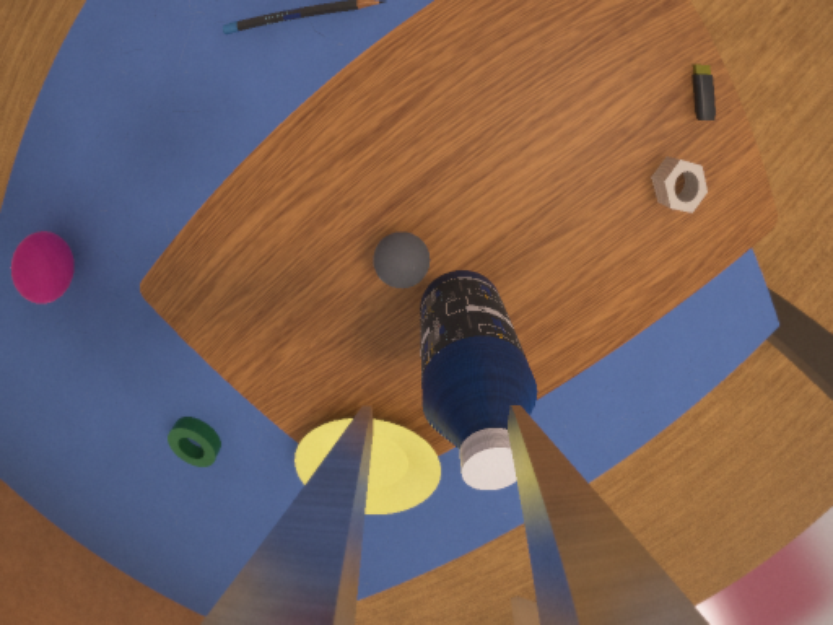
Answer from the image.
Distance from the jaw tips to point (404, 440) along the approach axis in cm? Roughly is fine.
17 centimeters

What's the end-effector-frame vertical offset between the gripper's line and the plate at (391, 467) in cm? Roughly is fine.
Down: 23 centimeters

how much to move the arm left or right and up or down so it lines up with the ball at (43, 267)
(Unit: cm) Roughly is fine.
Left: 33 centimeters, up: 1 centimeter

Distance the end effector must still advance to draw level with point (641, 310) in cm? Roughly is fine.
19 centimeters

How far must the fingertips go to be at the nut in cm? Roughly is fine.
28 centimeters

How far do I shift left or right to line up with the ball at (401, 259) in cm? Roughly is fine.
Left: 2 centimeters

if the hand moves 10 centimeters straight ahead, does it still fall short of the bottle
No

